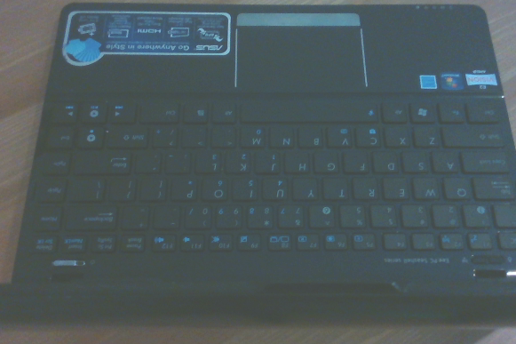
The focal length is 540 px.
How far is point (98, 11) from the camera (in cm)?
37.2
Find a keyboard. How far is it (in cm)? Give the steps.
Pixel: (275, 186)
Edges: (280, 113), (281, 252)
Apparent span = sqrt((281 - 280)^2 + (252 - 113)^2) = 139 px
Actual span ≈ 9.1 cm
Depth = focal length * actual span / apparent span = 540 * 9.1 / 139 = 35.4 cm
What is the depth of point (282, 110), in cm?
34.9
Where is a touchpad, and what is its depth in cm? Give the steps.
Pixel: (300, 51)
Edges: (235, 52), (363, 52)
Apparent span = 363 - 235 = 128 px
Actual span ≈ 8.7 cm
Depth = focal length * actual span / apparent span = 540 * 8.7 / 128 = 36.7 cm
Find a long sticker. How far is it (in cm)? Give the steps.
Pixel: (146, 37)
Edges: (64, 37), (231, 37)
Apparent span = 231 - 64 = 167 px
Actual span ≈ 11.1 cm
Depth = focal length * actual span / apparent span = 540 * 11.1 / 167 = 35.9 cm
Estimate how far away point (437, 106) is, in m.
0.354
